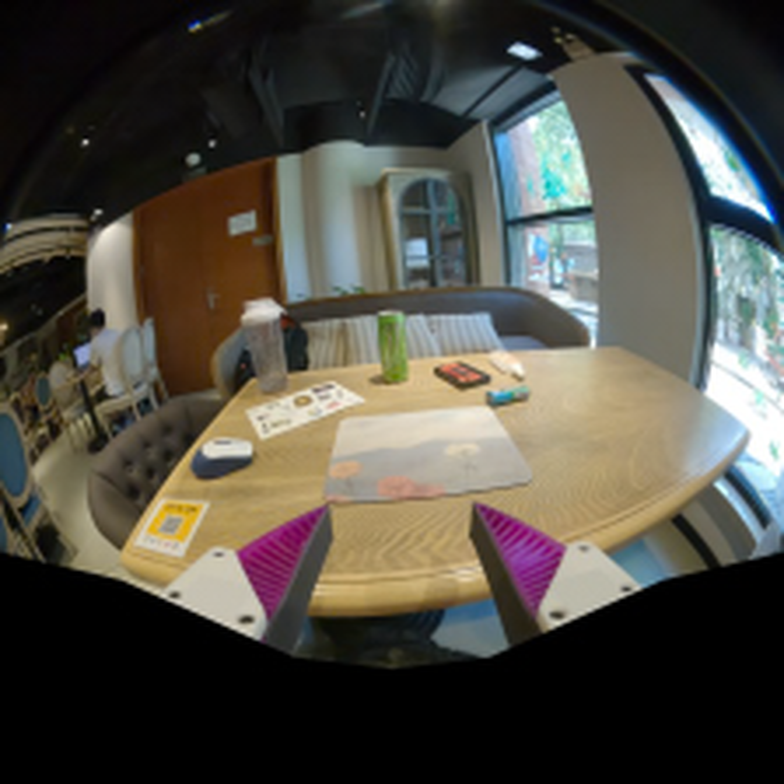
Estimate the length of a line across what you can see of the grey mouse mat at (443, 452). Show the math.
True size ≈ 26.0 cm
Endpoints: (331, 462), (516, 446)
Size in pixels = √((516 − 331)² + (462 − 446)²) = 186 px
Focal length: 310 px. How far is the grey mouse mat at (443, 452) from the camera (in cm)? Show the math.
Distance from the camera = focal length × true size / size in pixels = 310 × 26.0 / 186 = 43.3 cm
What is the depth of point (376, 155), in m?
2.63
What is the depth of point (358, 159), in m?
2.50
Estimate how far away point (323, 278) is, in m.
2.83
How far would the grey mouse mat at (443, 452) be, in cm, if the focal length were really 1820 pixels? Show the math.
Distance from the camera = focal length × true size / size in pixels = 1820 × 26.0 / 186 = 254.4 cm
